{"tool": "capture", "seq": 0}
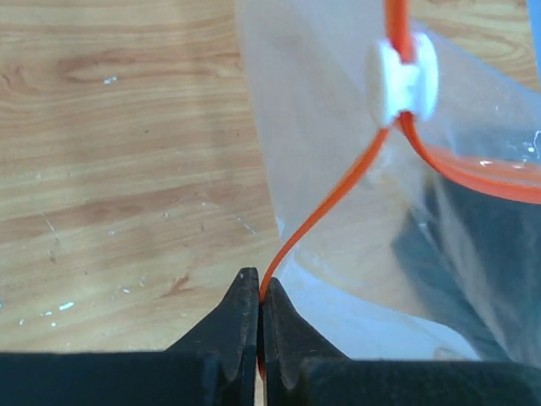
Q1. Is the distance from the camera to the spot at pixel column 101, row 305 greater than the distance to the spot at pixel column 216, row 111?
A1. No

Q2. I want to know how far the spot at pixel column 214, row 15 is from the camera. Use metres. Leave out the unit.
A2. 0.341

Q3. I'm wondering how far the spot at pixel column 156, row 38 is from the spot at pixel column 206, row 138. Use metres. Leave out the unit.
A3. 0.078

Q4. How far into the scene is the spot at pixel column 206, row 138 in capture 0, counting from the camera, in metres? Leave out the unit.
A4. 0.328

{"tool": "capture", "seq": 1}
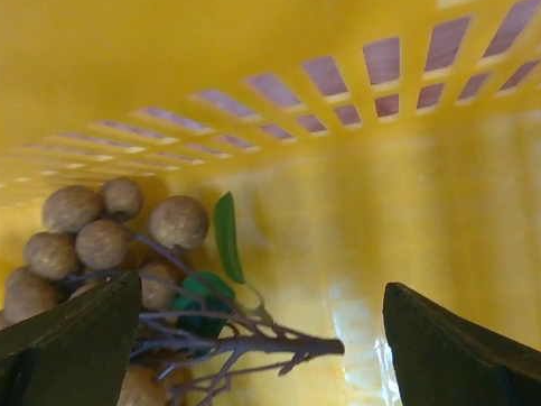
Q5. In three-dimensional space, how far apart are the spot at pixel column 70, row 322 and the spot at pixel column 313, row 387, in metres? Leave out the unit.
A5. 0.154

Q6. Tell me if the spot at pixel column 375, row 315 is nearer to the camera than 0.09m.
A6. No

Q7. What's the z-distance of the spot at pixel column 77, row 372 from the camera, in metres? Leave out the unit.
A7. 0.097

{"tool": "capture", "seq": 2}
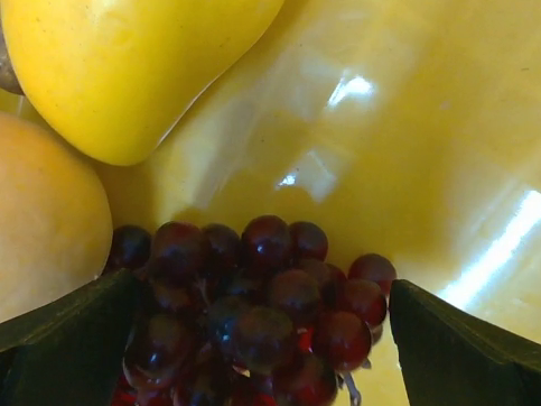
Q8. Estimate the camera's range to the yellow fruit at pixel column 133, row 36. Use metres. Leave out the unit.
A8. 0.112

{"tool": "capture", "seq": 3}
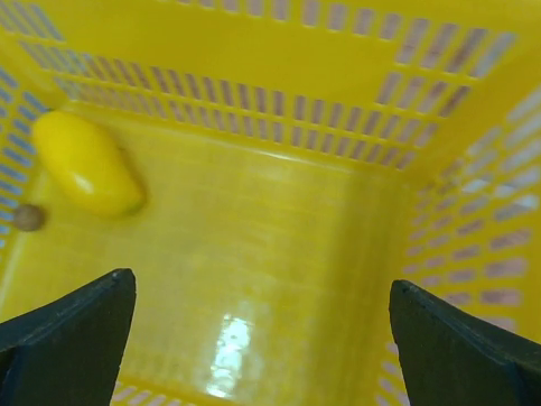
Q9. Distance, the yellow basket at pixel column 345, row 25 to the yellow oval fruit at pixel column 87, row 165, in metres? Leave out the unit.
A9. 0.259

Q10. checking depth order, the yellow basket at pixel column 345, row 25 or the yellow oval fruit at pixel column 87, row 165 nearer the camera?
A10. yellow basket

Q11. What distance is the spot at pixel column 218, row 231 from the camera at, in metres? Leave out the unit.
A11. 0.428

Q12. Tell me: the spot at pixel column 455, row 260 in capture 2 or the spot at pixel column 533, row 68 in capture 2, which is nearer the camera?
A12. spot at pixel column 533, row 68 in capture 2

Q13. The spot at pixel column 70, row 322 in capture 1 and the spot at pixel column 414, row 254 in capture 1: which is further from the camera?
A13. spot at pixel column 414, row 254 in capture 1

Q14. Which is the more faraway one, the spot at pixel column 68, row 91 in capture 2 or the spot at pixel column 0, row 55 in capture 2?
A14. spot at pixel column 0, row 55 in capture 2

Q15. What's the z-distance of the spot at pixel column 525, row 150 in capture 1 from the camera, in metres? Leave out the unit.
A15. 0.177

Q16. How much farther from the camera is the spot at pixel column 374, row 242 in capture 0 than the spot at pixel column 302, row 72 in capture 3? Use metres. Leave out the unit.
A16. 0.081

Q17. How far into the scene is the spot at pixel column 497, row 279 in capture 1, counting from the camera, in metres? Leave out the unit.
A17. 0.185

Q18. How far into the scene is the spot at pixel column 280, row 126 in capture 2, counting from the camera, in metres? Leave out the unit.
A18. 0.162

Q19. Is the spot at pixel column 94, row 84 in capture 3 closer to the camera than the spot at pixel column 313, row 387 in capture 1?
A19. No

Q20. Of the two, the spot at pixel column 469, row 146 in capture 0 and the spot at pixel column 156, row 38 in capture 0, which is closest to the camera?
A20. spot at pixel column 156, row 38 in capture 0

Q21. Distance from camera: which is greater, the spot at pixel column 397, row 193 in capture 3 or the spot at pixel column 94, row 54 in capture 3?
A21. spot at pixel column 397, row 193 in capture 3

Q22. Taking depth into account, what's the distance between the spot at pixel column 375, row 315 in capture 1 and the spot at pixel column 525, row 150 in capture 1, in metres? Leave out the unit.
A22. 0.094

